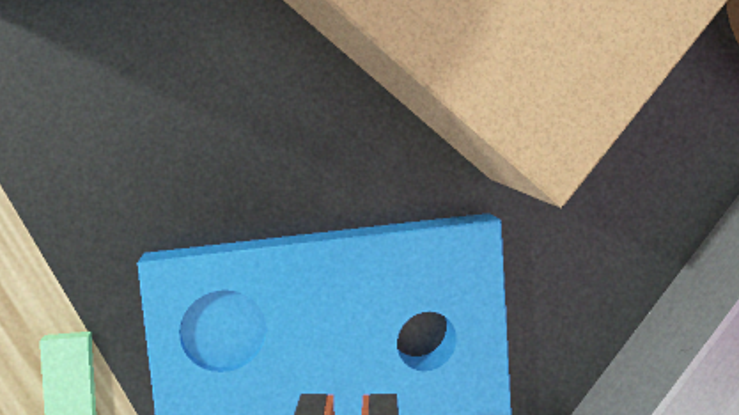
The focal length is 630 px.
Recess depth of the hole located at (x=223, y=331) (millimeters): 3 mm
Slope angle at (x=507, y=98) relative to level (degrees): 0 degrees
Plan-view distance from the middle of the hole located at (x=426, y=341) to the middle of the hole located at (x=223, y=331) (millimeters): 58 mm
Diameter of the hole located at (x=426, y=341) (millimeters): 18 mm
